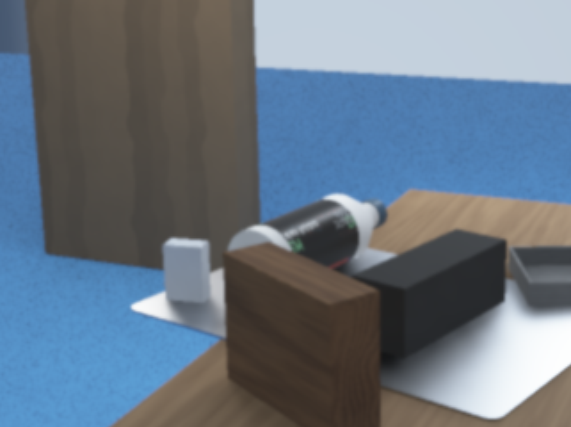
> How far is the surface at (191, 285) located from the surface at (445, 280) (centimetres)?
23 centimeters
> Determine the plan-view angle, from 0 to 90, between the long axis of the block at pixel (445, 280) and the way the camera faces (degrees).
42 deg
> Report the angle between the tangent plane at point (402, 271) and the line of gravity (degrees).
90 deg
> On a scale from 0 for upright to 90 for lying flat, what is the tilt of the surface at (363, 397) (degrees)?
0 deg
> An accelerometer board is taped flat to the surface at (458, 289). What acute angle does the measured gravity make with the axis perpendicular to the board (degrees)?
90 deg
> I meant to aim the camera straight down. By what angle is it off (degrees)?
73 deg
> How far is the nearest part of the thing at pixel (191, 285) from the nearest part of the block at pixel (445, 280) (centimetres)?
16 centimeters
